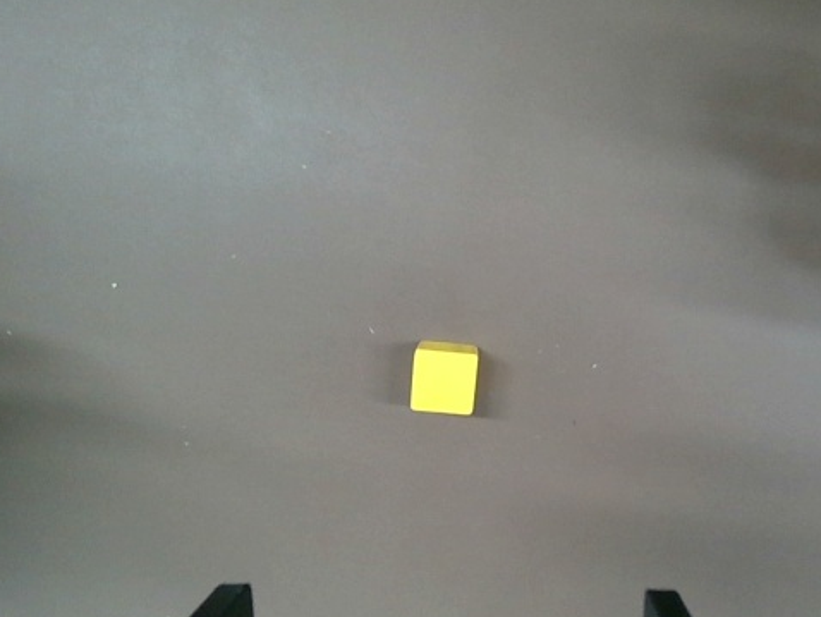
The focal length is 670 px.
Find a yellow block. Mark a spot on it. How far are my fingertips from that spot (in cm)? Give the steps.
Where the fingertips would meet: pixel (455, 605), depth: about 16.4 cm
Yellow block: pixel (443, 378), depth: about 52.3 cm
Forward = object depth - fingertip depth = 52.3 - 16.4 = 35.9 cm
Right of the fingertips: about -3.2 cm
Down from the fingertips: about -4.8 cm
Total distance = sqrt(forward^2 + right^2 + down^2) = sqrt(35.9^2 + (-3.2)^2 + (-4.8)^2) = 36.4 cm
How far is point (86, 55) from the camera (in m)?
0.526
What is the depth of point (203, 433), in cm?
58.2
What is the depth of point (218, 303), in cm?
56.2
